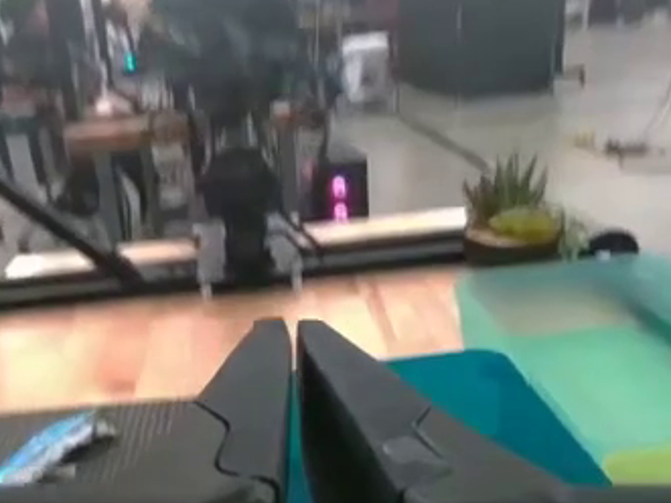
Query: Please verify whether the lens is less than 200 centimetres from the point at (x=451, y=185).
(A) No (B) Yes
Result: A
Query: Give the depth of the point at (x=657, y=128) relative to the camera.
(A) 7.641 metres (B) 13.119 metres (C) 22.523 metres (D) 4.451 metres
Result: D
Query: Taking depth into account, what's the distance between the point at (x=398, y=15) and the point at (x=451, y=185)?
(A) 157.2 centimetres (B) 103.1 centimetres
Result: A
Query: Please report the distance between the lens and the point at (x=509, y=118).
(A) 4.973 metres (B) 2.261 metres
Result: A
